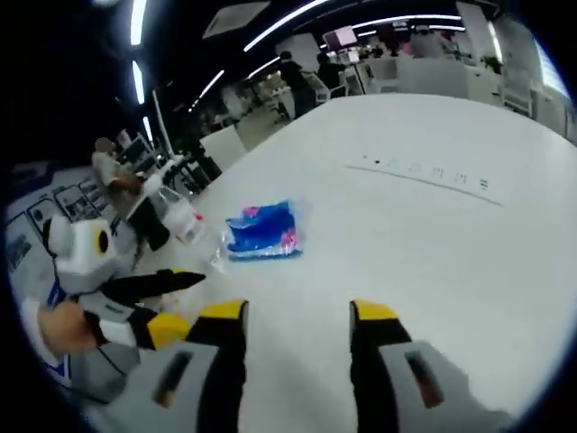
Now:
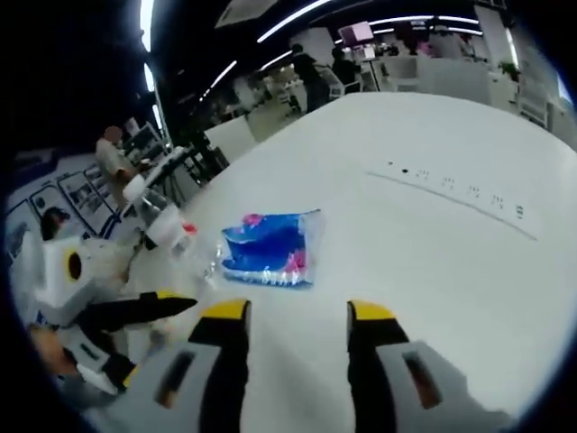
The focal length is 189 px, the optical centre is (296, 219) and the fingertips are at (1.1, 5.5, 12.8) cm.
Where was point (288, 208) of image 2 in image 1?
[281, 198]
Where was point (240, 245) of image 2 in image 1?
[242, 230]
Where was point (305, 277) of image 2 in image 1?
[296, 247]
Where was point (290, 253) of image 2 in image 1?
[283, 231]
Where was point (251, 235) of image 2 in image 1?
[251, 221]
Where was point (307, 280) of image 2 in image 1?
[298, 249]
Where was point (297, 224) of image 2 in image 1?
[287, 206]
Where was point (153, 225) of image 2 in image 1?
[167, 216]
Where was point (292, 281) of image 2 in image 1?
[286, 253]
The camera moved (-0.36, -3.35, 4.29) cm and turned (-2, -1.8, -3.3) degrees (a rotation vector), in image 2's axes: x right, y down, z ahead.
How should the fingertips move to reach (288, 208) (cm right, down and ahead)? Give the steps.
Same point in image 1: (281, 198)
Lens distortion: too large to triangulate
Estimated depth ≈ 31.8 cm
Right of the camera = (x - centre x) * depth / focal length = (288 - 296) * 31.8 / 189 = -1.3 cm
Down from the camera = (y - centre y) * depth / focal length = (208 - 219) * 31.8 / 189 = -1.9 cm
From the fingertips = (right, down, depth) - fingertips = (-1.3, -1.9, 31.8) - (1.1, 5.5, 12.8) = (-2.4, -7.4, 19.0) cm
Is that point where the fingertips would close? no
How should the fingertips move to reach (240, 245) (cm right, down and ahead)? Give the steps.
Same point in image 1: (242, 230)
Lens distortion: small
With the camera's turn undone = (242, 230) rotated by (2, 1.8, 3.3) degrees = (248, 220)
Disparity in y = 220 - 245 = -25 px
Pixels from centre = 220 - 219 = 1 px
Depth = (focal length * move down - pixels from centre * move ahead) / disparity = (189 * (-3.35) - 1 * 4.29) / (-25) = (-633.15 - 4.29) / (-25) = -637.44 / (-25) = 25.5 cm
Right of the camera ≈ -7.9 cm
Down from the camera ≈ 3.7 cm
From the fingertips = (right, down, depth) - fingertips = (-7.9, 3.7, 25.5) - (1.1, 5.5, 12.8) = (-9.0, -1.8, 12.7) cm
Is that point where the fingertips would close? no
